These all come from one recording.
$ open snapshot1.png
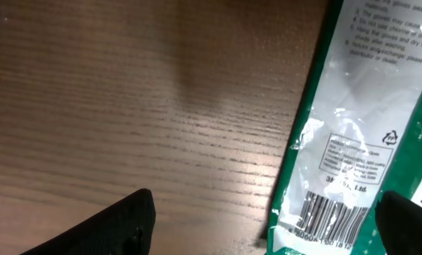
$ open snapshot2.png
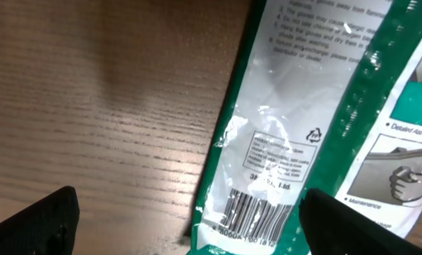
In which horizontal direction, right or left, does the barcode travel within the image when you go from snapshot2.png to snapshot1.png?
right
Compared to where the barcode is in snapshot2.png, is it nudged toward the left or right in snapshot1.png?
right
